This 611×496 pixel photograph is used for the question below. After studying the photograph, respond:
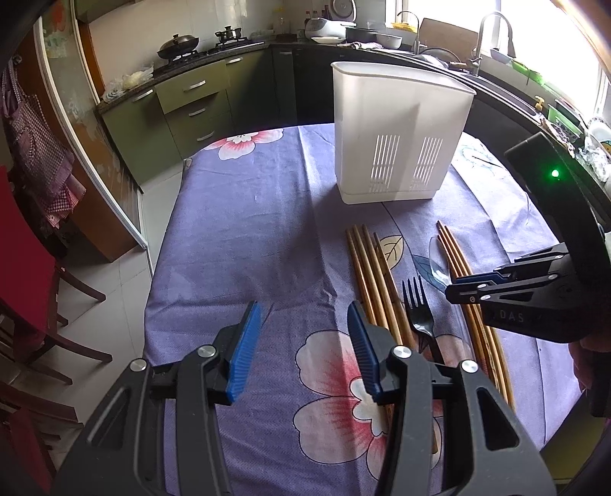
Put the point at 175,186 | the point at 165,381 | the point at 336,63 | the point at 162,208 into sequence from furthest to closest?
1. the point at 175,186
2. the point at 162,208
3. the point at 336,63
4. the point at 165,381

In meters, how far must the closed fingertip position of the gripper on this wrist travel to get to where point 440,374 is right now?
0.08

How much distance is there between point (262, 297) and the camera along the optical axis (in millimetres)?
217

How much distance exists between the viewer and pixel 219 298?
0.716 feet

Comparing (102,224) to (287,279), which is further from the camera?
(102,224)

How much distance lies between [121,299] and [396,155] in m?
1.40

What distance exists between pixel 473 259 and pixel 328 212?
184 millimetres

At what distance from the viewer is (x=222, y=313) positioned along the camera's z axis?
0.685 ft

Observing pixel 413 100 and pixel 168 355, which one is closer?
pixel 413 100

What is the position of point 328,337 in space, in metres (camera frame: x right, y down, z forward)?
(0.022, 0.075, 0.190)

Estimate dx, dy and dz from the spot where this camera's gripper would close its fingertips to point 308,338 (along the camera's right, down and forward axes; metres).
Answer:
(0.005, 0.041, 0.062)

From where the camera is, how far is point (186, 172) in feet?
1.20

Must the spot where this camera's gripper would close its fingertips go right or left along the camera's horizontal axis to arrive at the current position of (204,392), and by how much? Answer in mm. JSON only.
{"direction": "left", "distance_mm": 29}

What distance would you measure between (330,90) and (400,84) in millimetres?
1248

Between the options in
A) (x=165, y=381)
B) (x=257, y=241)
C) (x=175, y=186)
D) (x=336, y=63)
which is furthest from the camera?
(x=175, y=186)

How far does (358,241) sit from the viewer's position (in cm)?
24.4

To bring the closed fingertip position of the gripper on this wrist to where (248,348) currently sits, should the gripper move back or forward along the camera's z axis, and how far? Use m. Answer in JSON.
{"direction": "back", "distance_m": 0.040}

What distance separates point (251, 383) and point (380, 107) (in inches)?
10.32

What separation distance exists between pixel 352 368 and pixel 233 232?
194 millimetres

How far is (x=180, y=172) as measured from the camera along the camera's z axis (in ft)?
5.28

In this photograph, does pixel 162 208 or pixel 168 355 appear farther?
pixel 162 208

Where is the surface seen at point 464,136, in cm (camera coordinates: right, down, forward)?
(36.9, -26.2, 40.0)

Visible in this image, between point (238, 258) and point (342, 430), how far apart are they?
0.20 meters

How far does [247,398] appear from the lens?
0.16m

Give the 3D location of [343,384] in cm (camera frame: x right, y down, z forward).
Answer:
(3.2, 10.8, 16.6)

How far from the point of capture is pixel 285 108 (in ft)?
5.34

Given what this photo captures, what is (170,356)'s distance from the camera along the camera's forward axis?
0.18m
